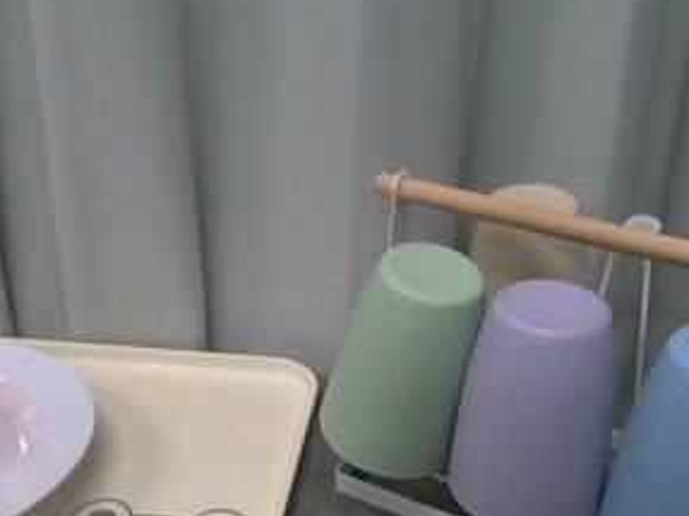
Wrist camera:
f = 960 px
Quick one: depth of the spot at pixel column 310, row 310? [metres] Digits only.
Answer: 0.678
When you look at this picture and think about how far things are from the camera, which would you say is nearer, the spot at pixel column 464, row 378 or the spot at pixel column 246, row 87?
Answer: spot at pixel column 464, row 378
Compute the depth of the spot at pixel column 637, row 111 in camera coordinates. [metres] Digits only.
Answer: 0.611
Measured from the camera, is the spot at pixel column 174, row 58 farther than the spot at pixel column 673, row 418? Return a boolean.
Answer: true
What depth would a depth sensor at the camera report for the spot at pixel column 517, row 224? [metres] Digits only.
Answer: 0.537
